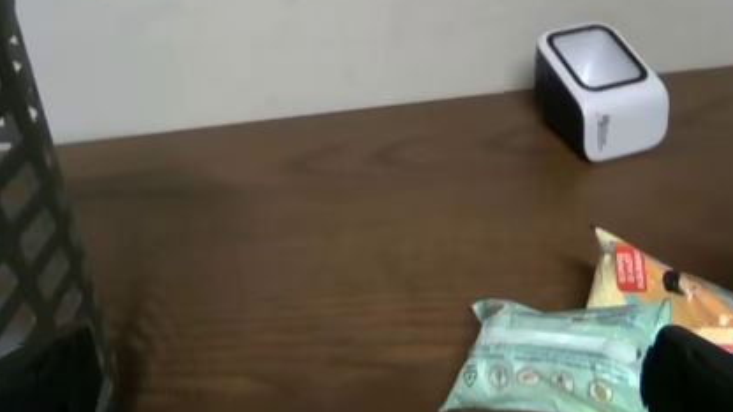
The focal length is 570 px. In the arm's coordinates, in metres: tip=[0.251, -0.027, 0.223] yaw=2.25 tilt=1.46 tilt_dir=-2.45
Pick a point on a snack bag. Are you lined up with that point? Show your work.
Snack bag: at (728, 321)
Where the gripper would land if it went straight down: below the image
Gap right in the image ≈ 0.178 m
Gap up in the image ≈ 0.142 m
Image right, in the arm's axes = (cos(yaw), sin(yaw)) = (cos(2.25), sin(2.25)) = (-0.628, 0.778)
Image up, in the arm's axes = (-sin(yaw), cos(yaw)) = (-0.778, -0.628)
Move = gap right × image right + gap up × image up = 0.178 × (-0.628, 0.778) + 0.142 × (-0.778, -0.628) = (-0.222, 0.049) m
Goal = tip + move = (0.251, -0.027) + (-0.222, 0.049) = (0.029, 0.022) m
Length of the move = √((-0.222)² + 0.049²) = 0.227 m
Lined up (within 0.02 m)? 0.227 ≥ 0.02, so no
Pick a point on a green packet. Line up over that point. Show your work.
Green packet: at (552, 365)
Where the gripper would land if it went straight down: below the image
Gap right in the image ≈ 0.086 m
Gap up in the image ≈ 0.134 m
Image right, in the arm's axes = (cos(yaw), sin(yaw)) = (cos(2.25), sin(2.25)) = (-0.628, 0.778)
Image up, in the arm's axes = (-sin(yaw), cos(yaw)) = (-0.778, -0.628)
Move = gap right × image right + gap up × image up = 0.086 × (-0.628, 0.778) + 0.134 × (-0.778, -0.628) = (-0.158, -0.017) m
Goal = tip + move = (0.251, -0.027) + (-0.158, -0.017) = (0.093, -0.044) m
Length of the move = √((-0.158)² + (-0.017)²) = 0.159 m
Lined up before the move (within 0.02 m)? 0.159 ≥ 0.02, so no
